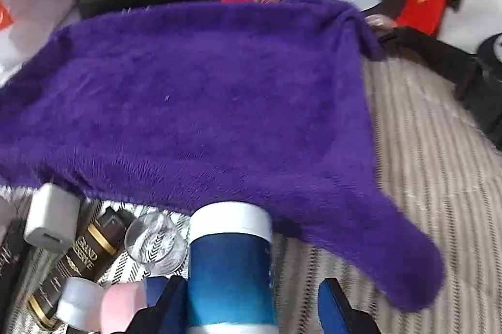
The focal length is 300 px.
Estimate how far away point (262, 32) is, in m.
0.24
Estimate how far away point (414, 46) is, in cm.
21.9
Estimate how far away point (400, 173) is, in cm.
16.3
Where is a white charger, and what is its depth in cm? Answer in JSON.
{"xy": [52, 218], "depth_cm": 13.2}
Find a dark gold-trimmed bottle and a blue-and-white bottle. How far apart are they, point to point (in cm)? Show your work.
Dark gold-trimmed bottle: at (79, 261), depth ≈ 13.4 cm
Blue-and-white bottle: at (232, 295), depth ≈ 9.9 cm
Difference across the image ≈ 8.4 cm
Depth difference = 13.4 - 9.9 = 3.5 cm
Total distance = √(difference across the image² + depth difference²) = √(8.4² + 3.5²) = 9.1 cm
